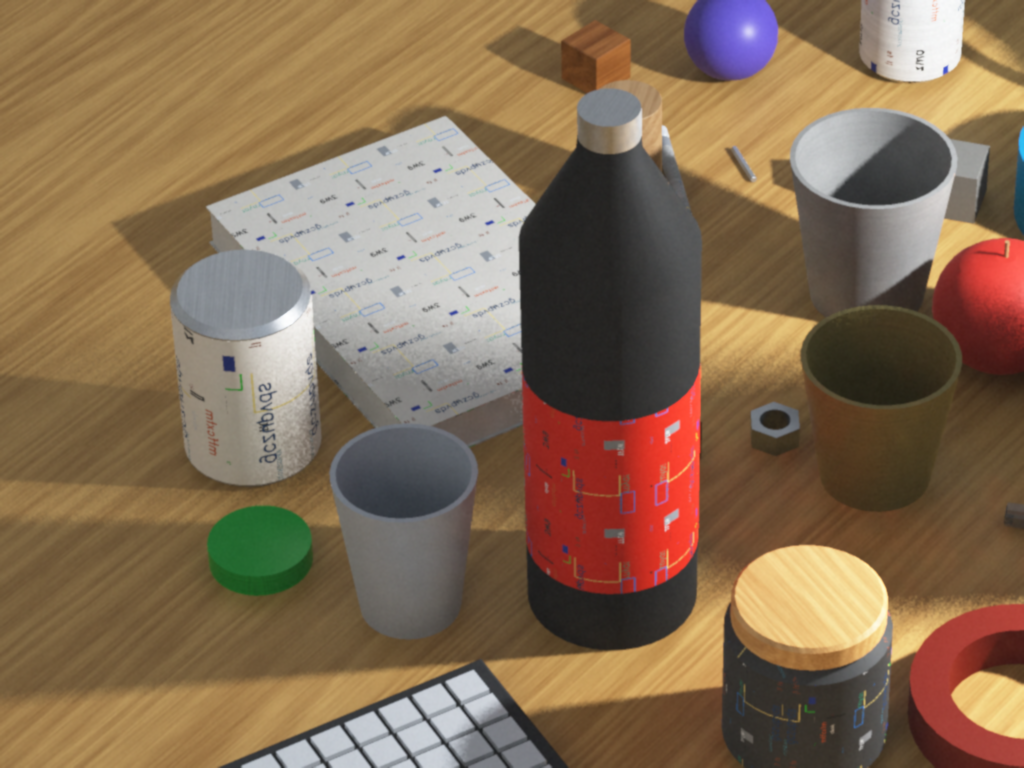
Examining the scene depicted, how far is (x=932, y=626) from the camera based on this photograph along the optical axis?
1.98 metres

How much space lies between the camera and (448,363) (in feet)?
6.92

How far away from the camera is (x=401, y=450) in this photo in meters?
1.98

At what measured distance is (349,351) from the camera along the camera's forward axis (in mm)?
2118

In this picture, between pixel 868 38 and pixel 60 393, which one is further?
pixel 868 38

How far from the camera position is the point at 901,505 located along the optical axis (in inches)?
80.73

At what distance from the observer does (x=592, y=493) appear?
1.91m

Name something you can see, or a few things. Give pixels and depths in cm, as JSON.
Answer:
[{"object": "can", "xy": [246, 367], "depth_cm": 201.7}]

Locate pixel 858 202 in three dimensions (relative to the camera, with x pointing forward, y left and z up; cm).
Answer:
(219.0, -19.6, 10.3)

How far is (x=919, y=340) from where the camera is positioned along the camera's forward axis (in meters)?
2.05

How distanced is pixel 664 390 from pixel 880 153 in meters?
0.35

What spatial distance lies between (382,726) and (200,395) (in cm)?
22.8

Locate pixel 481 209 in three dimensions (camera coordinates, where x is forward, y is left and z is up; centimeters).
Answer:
(221.2, 1.7, 10.0)

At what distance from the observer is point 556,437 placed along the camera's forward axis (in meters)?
1.89

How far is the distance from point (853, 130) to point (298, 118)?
35.8 cm

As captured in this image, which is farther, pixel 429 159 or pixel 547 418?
pixel 429 159

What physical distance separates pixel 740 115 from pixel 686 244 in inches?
19.37

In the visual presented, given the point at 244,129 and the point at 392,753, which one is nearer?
the point at 392,753
